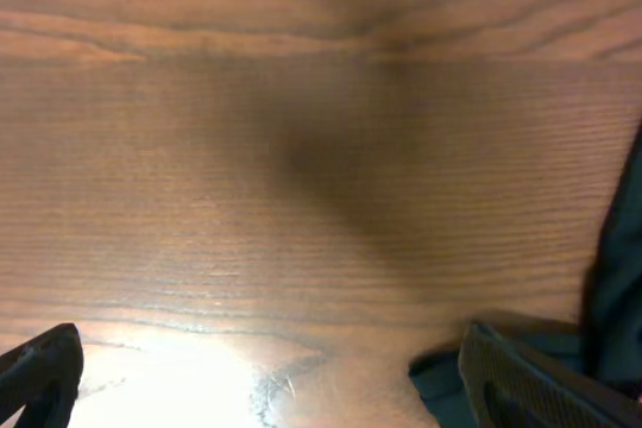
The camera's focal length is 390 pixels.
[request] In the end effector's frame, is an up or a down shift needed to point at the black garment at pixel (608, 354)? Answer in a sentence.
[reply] In the tool frame, the vertical direction toward the black garment at pixel (608, 354) is down.
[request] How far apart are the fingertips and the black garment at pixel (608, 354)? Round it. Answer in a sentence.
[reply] Distance from the claw tips to the black garment at pixel (608, 354) is estimated at 9 inches.
